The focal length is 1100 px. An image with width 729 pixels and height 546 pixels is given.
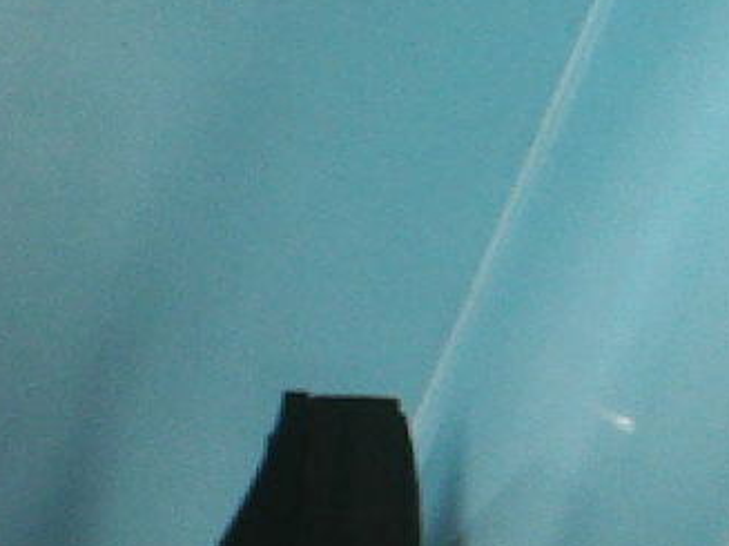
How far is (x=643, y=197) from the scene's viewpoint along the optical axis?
13.0 cm

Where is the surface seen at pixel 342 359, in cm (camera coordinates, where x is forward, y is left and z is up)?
(17.8, 0.3, -1.4)

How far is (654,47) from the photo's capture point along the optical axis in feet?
0.488

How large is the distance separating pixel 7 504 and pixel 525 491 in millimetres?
93

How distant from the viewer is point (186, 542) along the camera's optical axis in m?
0.182

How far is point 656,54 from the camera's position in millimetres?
147

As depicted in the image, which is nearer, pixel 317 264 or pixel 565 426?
pixel 565 426

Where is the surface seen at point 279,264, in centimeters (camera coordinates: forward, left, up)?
(17.6, 1.3, 0.2)

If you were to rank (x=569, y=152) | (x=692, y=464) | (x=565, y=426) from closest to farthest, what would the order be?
(x=692, y=464), (x=565, y=426), (x=569, y=152)

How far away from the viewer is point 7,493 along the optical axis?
18.0 centimetres

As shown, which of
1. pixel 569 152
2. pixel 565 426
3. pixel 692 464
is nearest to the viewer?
pixel 692 464

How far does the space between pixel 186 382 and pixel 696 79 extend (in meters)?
0.092

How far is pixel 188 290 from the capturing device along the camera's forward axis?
0.176 meters

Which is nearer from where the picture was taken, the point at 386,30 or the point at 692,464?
the point at 692,464

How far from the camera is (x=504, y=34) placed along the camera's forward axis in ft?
0.560

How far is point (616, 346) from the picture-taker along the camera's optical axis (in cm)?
11.7

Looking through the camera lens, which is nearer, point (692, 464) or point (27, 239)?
point (692, 464)

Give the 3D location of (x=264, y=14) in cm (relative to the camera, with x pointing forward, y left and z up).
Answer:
(16.9, 1.5, 4.0)

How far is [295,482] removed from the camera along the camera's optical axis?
9.9 centimetres

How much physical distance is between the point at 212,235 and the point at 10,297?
3.1 centimetres

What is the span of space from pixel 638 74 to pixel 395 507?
0.081 m
